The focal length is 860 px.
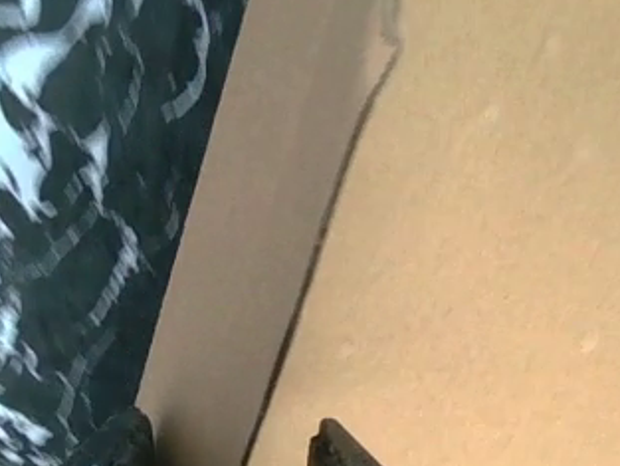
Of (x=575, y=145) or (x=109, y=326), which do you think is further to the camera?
(x=109, y=326)

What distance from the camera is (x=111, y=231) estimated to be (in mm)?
217

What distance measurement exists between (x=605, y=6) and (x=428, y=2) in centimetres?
4.1

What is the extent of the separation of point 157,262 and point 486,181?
84 millimetres

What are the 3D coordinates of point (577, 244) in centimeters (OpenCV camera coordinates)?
(6.3, 0.3, 20.8)

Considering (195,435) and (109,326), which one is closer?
(195,435)

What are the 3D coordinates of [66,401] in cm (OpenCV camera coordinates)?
(-6.7, 4.6, 22.8)

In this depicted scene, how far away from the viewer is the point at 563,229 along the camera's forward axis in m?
0.206

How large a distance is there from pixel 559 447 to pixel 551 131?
3.28 inches

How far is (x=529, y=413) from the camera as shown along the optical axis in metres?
0.219

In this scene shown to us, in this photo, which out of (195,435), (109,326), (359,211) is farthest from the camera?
(109,326)

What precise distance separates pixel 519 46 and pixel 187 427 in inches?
4.29

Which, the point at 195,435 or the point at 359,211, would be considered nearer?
the point at 195,435

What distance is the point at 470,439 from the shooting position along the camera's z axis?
0.216 metres

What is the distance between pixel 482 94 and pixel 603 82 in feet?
0.095

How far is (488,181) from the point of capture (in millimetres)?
197

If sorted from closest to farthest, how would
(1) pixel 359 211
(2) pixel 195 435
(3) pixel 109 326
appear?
(2) pixel 195 435 → (1) pixel 359 211 → (3) pixel 109 326

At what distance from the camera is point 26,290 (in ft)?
0.719

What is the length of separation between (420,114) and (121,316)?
0.093 metres

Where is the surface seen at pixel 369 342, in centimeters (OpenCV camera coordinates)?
(1.4, 2.6, 20.1)

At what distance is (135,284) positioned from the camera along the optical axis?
220 millimetres

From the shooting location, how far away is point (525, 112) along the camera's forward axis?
0.638 feet

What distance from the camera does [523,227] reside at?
20.3 cm
